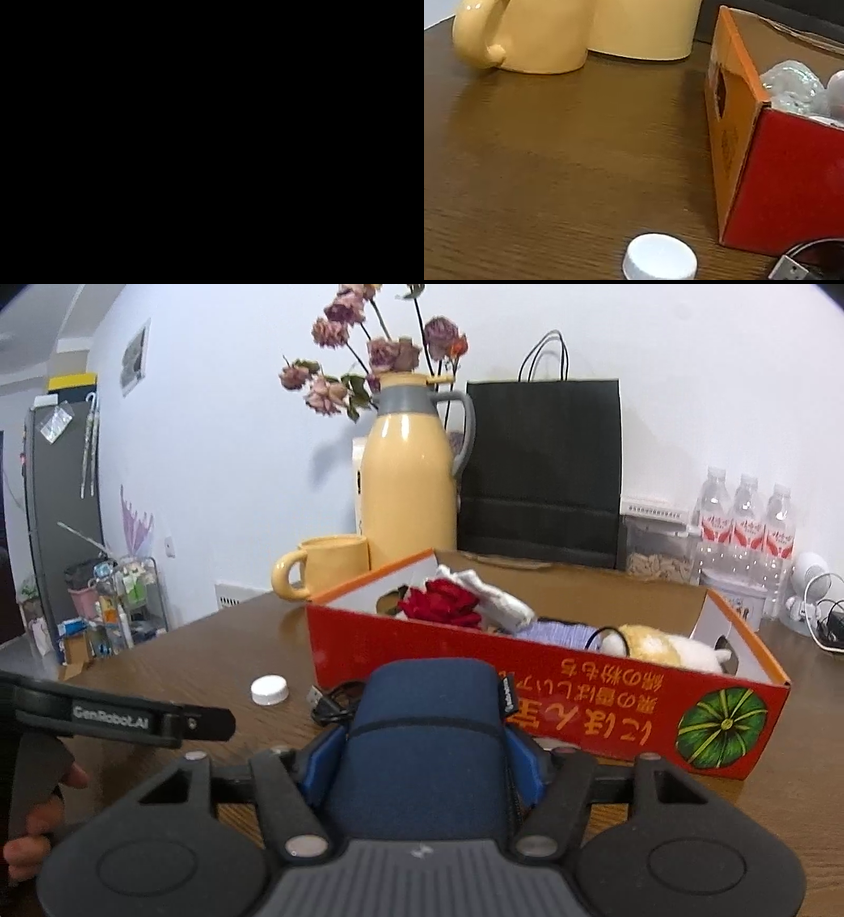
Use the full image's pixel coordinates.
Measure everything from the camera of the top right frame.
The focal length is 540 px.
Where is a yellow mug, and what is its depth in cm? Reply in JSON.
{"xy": [531, 23], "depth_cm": 37.4}
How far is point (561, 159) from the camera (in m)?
0.295
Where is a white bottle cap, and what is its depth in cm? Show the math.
Pixel: (660, 264)
Opposite edges: (624, 255), (695, 275)
Size in pixels = sqrt((695 - 624)^2 + (275 - 255)^2) = 74 px
Actual size ≈ 3.0 cm
Distance = focal length * actual size / size in pixels = 540 * 3.0 / 74 = 21.9 cm
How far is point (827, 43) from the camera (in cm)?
40.5
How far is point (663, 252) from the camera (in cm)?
22.1
